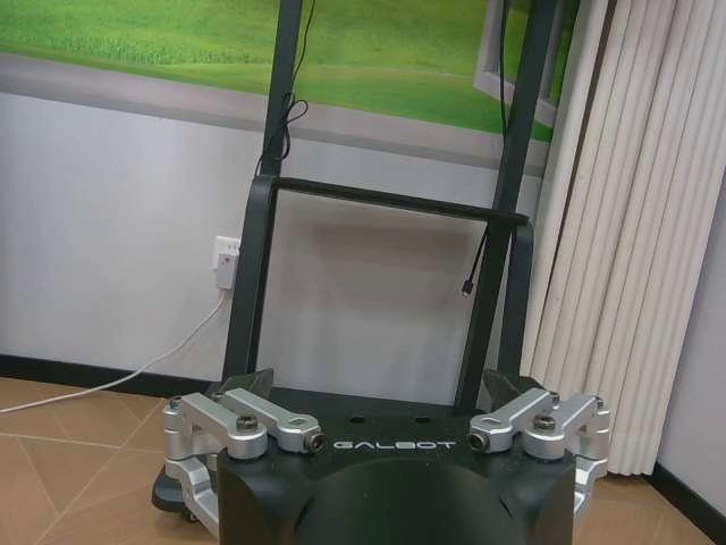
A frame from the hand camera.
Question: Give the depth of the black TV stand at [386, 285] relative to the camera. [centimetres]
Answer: Approx. 111.0 cm

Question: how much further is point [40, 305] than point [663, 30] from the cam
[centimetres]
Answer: Approx. 18.6 cm

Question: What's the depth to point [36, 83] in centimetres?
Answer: Approx. 99.9 cm

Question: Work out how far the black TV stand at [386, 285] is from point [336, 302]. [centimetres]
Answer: Approx. 13.2 cm

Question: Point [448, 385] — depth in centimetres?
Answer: Approx. 116.1 cm

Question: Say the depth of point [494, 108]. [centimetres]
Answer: Approx. 104.9 cm

